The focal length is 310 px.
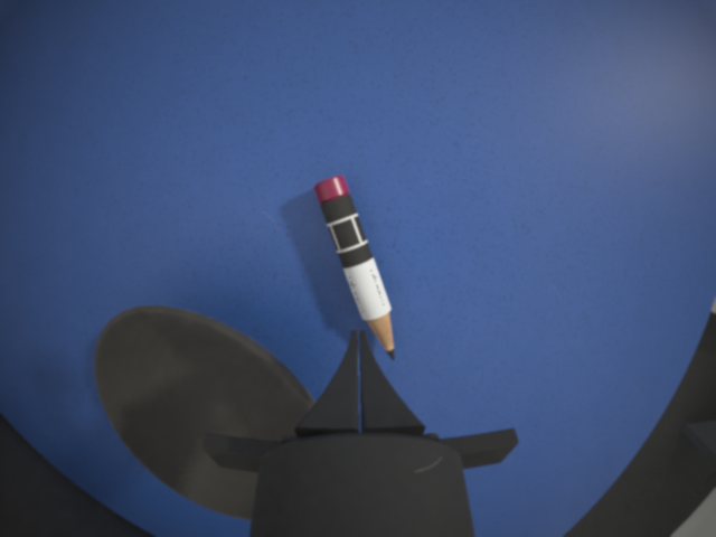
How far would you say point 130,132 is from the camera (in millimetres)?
158

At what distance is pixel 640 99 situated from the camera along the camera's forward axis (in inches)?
5.00

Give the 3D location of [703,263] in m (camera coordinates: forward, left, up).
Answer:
(0.145, -0.284, 0.004)

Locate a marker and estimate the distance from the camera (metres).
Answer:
(356,257), 0.150 metres

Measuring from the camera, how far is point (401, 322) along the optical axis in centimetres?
17.3

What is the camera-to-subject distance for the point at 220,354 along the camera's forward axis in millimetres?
182

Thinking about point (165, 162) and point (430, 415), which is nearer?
point (165, 162)

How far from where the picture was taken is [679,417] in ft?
3.05

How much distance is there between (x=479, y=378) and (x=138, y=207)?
0.807 feet

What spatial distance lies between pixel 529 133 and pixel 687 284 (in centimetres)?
19.0

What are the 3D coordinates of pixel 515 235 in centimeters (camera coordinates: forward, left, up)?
(15.7, -8.6, 1.8)

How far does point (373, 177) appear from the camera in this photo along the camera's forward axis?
15.6 centimetres

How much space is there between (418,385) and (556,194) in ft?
0.46

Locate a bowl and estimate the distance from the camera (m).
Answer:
[192,396], 0.194 m

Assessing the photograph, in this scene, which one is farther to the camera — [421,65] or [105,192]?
[105,192]

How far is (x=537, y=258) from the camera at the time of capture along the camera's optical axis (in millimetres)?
159

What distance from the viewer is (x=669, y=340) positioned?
6.40 inches

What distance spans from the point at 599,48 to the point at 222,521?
533 millimetres
